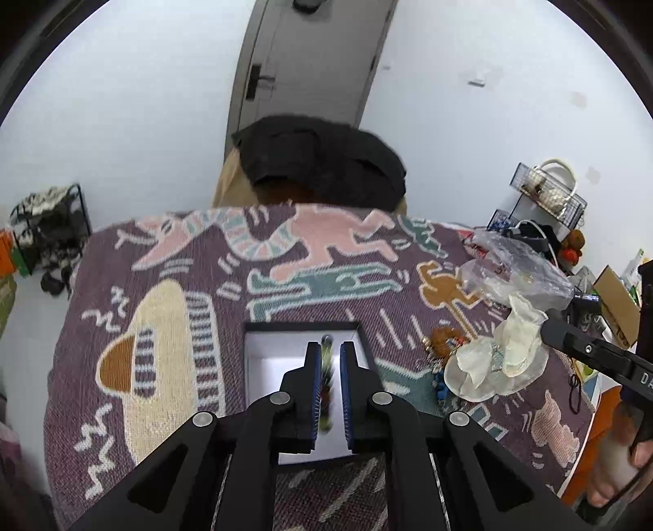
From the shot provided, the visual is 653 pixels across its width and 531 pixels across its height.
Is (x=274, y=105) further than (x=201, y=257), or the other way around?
(x=274, y=105)

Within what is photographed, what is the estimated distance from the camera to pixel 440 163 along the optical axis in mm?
1018

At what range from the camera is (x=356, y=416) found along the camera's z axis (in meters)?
0.07

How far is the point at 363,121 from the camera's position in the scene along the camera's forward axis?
1454 mm

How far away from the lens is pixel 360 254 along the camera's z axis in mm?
410

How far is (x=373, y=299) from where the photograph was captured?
33.5 centimetres

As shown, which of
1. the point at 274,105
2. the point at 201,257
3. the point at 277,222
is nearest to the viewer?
the point at 201,257

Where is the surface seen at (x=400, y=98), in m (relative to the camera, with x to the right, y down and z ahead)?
(0.414, -1.078, 1.122)

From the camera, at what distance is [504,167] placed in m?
0.73

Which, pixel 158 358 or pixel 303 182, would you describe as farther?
pixel 303 182

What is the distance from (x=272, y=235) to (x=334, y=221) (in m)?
0.11

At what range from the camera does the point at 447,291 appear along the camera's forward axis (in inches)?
15.46

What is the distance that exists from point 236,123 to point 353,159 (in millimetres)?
1060

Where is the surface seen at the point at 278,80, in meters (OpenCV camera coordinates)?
(-0.292, -1.193, 1.091)

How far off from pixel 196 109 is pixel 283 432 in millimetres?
1587

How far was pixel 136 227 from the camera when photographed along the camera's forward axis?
29.3cm

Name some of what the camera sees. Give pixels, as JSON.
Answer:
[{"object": "beaded bracelet", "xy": [327, 376]}]

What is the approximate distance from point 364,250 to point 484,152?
85.1 centimetres
